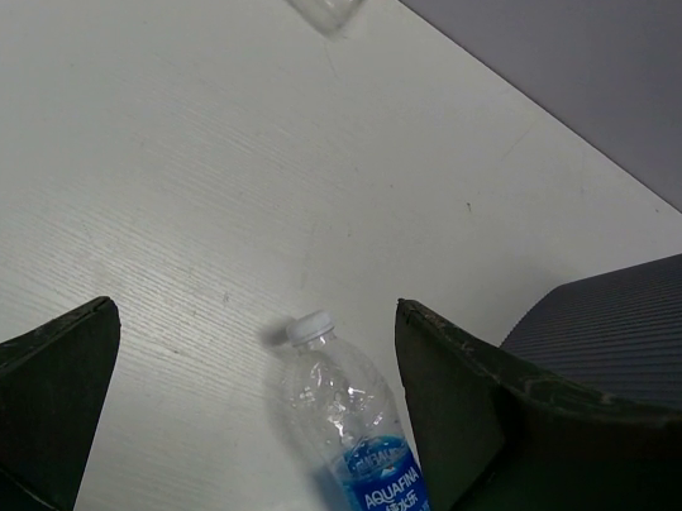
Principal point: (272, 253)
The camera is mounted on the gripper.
Prompt: the fingertips are the origin. camera axes are x right, y down, z forward. where is the blue label, in cm?
Response: (7.6, 13.0, 16.1)

Prompt: From the spot where the gripper fingertips meet, where is the bottle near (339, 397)? I want three numbers in cm, along the camera axes x right, y down, z forward.
Response: (5.2, 8.3, 19.4)

